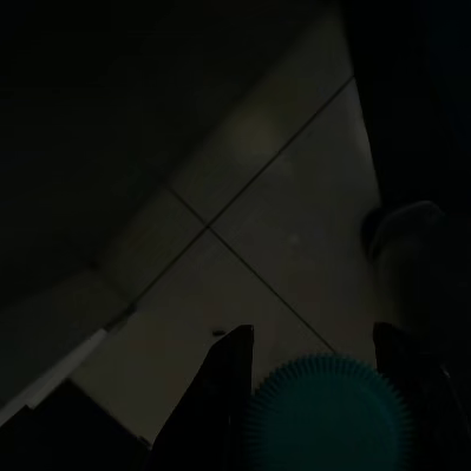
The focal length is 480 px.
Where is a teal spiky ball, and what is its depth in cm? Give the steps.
Location: (327, 427)
Opposite edges: (246, 449), (409, 449)
Apparent size = 409 − 246 = 163 px
Physical size ≈ 2.5 cm
Depth = focal length × physical size / apparent size = 480 × 2.5 / 163 = 7.4 cm
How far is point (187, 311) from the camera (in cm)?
65.6
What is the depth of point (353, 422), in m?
0.075
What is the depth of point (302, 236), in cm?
62.3
